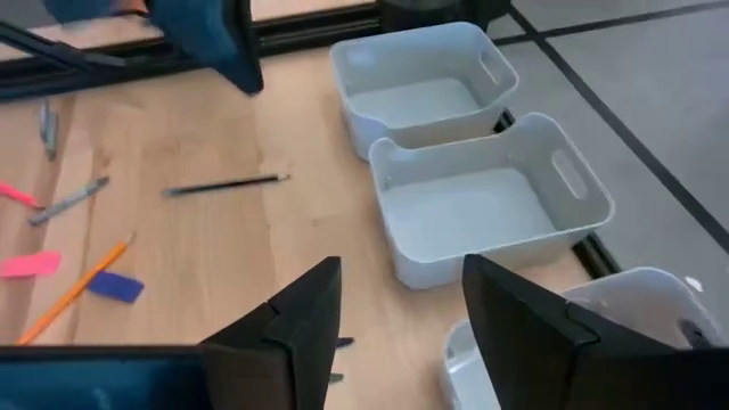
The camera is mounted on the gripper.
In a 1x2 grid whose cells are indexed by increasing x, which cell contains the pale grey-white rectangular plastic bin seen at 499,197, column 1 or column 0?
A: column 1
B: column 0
A: column 1

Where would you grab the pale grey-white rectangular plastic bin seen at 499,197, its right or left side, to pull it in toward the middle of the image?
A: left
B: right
A: left

